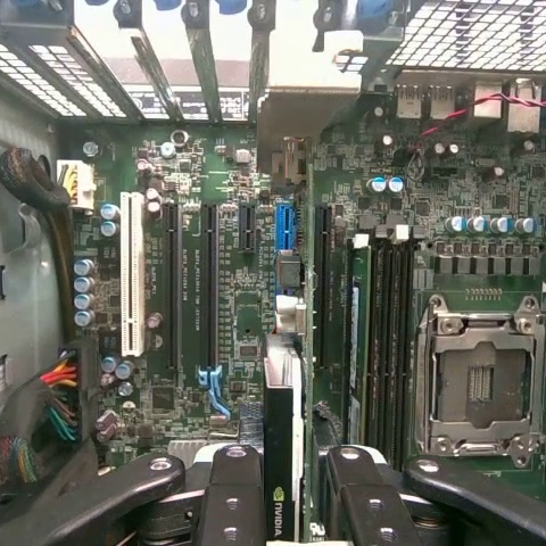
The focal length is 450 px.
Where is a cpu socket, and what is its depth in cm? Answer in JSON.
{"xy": [478, 386], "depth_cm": 25.9}
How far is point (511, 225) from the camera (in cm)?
25.3
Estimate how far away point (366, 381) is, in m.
0.252
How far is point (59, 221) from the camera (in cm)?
22.9
